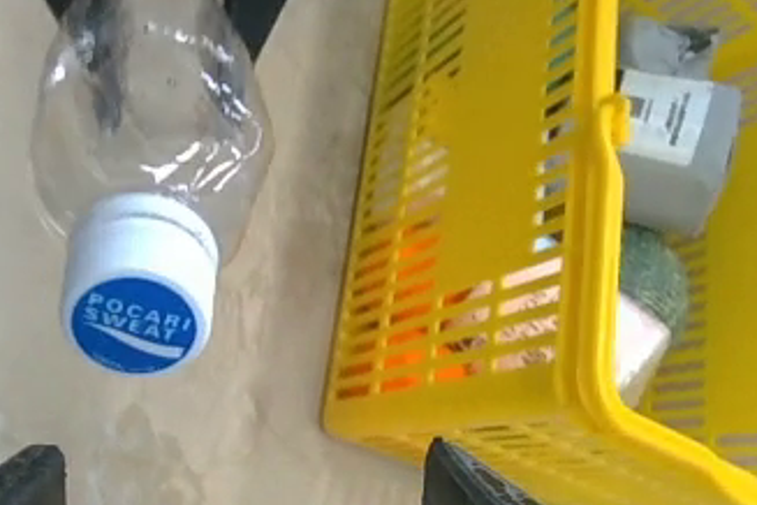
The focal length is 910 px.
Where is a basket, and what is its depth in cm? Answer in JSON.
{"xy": [517, 330], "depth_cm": 45.7}
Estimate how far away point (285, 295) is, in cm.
60.5
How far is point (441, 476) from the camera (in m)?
0.135
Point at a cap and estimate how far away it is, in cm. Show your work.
Pixel: (142, 249)
Opposite edges: (130, 374), (149, 194)
Span in pixels = sqrt((149 - 130)**2 + (374 - 194)**2) = 181 px
Real span ~ 3.5 cm
Distance = focal length * real span / span in pixels = 910 * 3.5 / 181 = 17.6 cm
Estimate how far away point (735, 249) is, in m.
0.677
